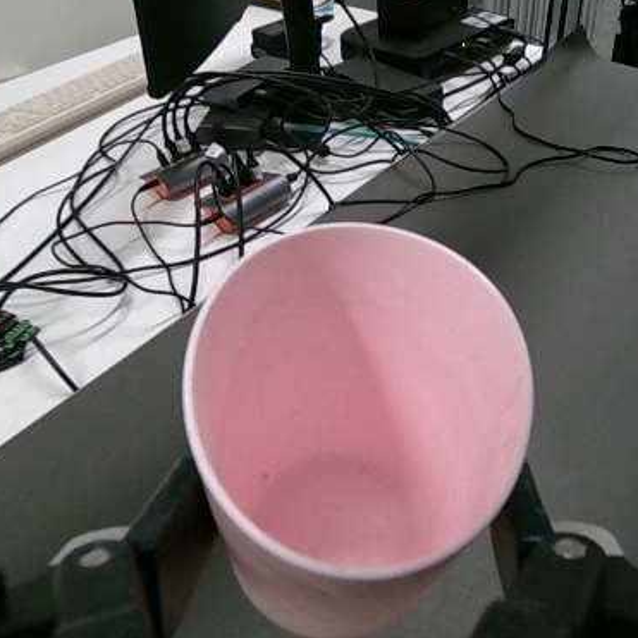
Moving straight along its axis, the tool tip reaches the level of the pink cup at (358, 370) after 16 millimeters.
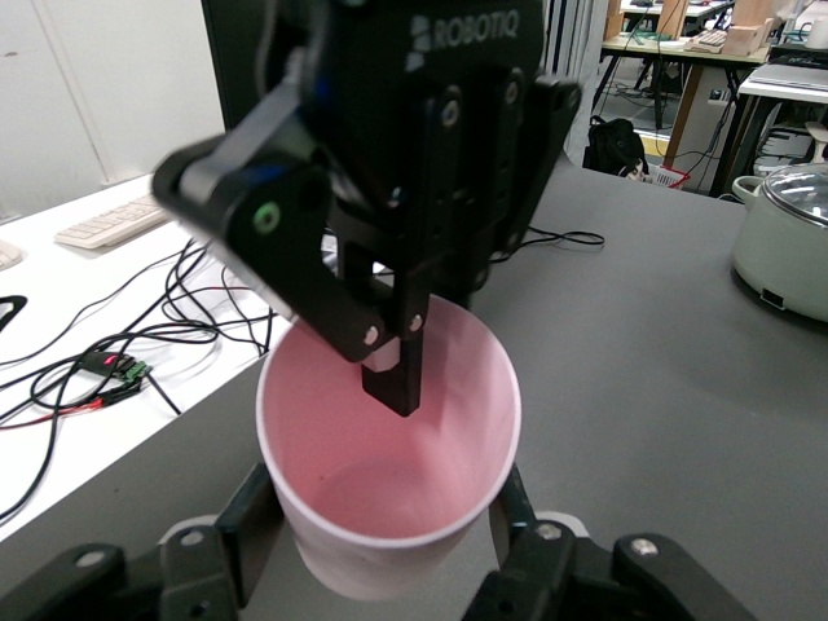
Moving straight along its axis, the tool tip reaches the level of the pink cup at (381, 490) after 26 millimeters.
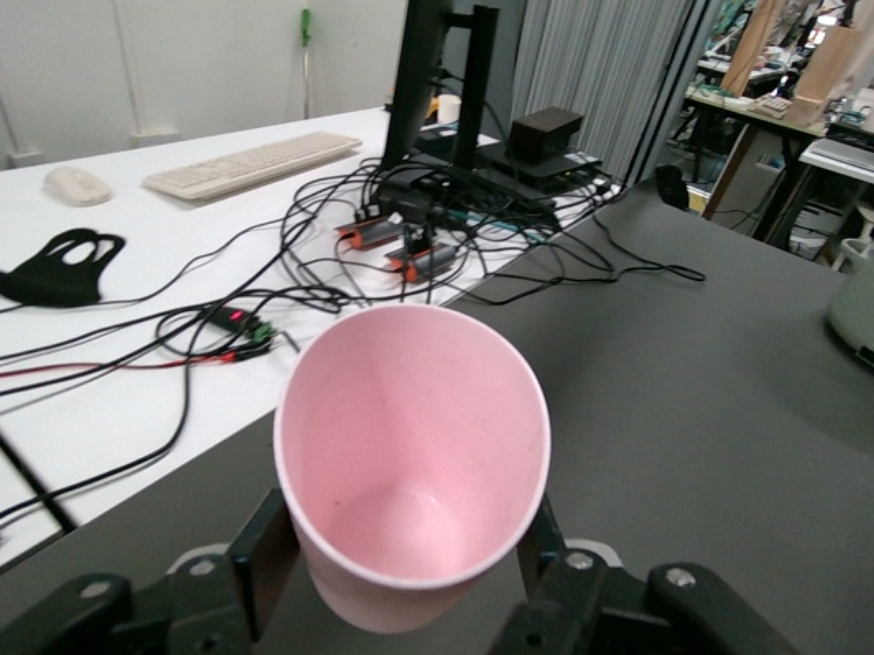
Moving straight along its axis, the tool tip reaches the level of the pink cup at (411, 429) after 16 millimeters.
